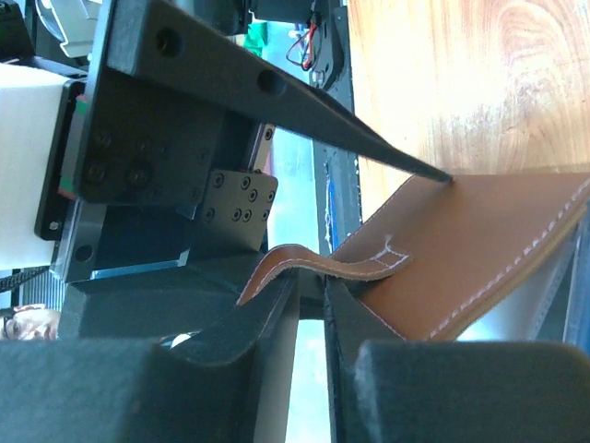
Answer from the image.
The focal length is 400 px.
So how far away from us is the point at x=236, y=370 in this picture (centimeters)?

approximately 5.3 cm

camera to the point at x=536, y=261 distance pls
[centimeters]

approximately 10.2 cm

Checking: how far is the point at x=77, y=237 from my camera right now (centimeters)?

approximately 12.8 cm

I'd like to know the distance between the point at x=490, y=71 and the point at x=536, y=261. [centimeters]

approximately 8.7 cm

